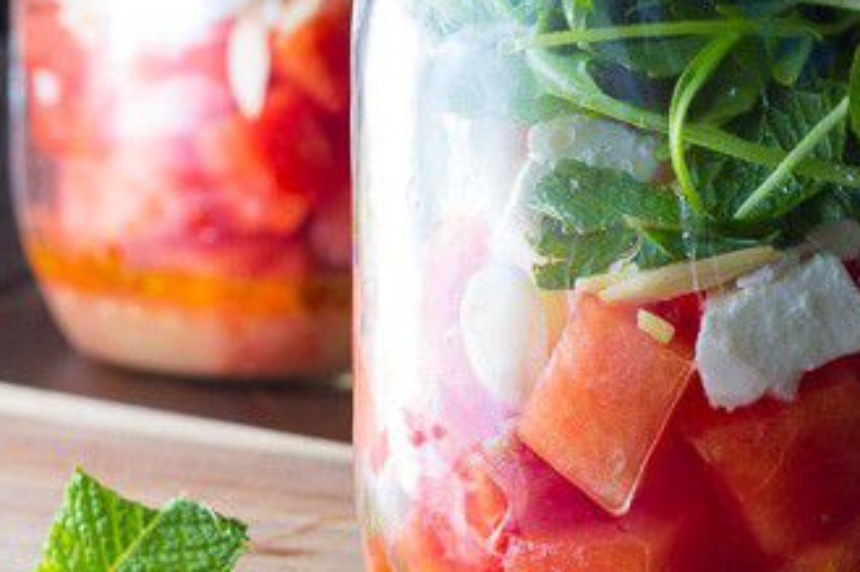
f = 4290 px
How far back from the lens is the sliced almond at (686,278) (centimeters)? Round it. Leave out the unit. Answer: 54
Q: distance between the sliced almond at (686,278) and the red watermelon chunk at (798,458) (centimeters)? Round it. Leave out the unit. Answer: 3
